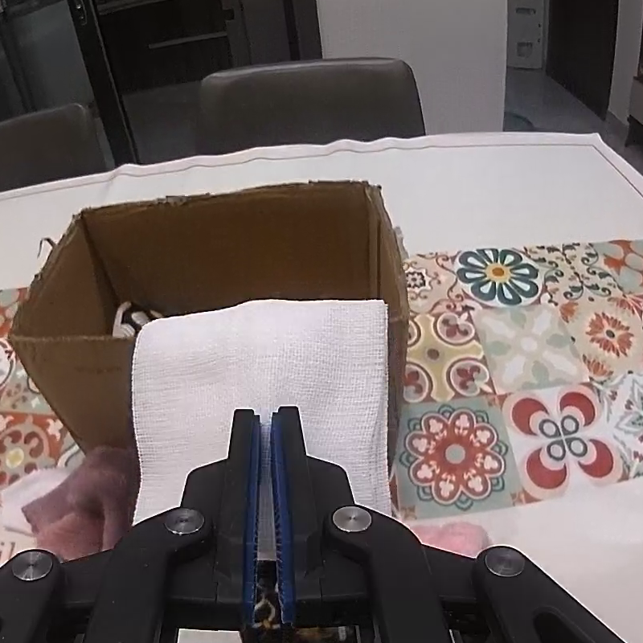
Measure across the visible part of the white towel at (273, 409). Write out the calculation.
Real size ≈ 7.6 cm
Endpoints: (133, 412), (386, 407)
Size in pixels = sqrt((386 - 133)^2 + (412 - 407)^2) = 253 px
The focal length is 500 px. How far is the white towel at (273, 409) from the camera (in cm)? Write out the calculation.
Distance from the camera = focal length * real size / size in pixels = 500 * 7.6 / 253 = 15.0 cm
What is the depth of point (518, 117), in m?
1.82
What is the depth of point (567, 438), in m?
0.33
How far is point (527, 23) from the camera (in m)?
2.86
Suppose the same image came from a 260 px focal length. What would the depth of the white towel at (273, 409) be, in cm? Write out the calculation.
Distance from the camera = focal length * real size / size in pixels = 260 * 7.6 / 253 = 7.8 cm
